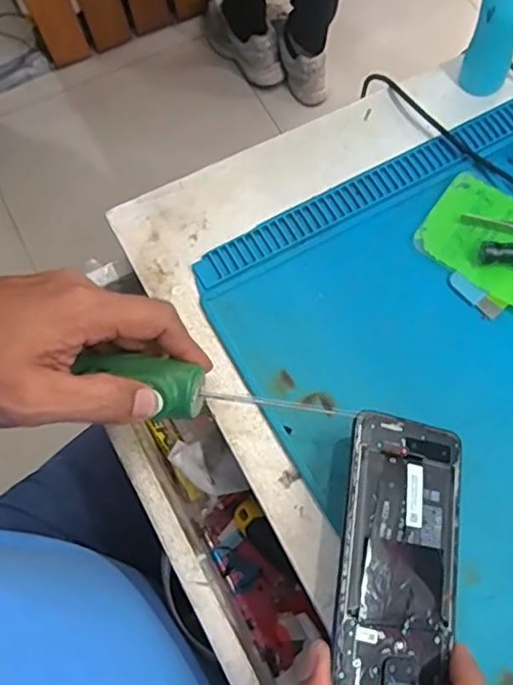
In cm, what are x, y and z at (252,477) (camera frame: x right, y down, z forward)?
(-0.2, 8.4, 36.4)

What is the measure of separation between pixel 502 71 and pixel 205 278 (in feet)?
0.894

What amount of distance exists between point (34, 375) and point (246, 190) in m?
0.217

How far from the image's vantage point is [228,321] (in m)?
0.400

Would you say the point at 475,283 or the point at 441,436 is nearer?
the point at 441,436

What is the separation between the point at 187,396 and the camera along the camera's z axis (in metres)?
0.341

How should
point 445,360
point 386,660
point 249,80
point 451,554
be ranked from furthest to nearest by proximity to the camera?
point 249,80 > point 445,360 > point 451,554 > point 386,660

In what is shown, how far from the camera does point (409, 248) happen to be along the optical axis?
16.25 inches

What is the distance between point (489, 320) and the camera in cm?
38.9

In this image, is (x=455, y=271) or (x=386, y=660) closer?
(x=386, y=660)

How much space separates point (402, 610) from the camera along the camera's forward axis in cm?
30.3

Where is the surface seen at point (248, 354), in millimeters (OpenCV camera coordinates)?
(-4, 9, 389)

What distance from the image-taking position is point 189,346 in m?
0.347

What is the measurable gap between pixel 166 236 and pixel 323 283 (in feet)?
0.384

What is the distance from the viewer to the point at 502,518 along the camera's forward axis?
342mm

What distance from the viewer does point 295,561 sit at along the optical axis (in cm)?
34.3

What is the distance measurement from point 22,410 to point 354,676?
20.7 centimetres

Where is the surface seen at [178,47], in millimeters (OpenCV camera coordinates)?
(-174, -689, 1496)

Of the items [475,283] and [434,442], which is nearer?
[434,442]

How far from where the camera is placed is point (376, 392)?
380 millimetres

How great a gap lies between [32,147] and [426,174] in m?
1.311

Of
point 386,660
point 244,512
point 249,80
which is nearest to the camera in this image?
point 386,660

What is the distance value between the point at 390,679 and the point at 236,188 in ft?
1.087
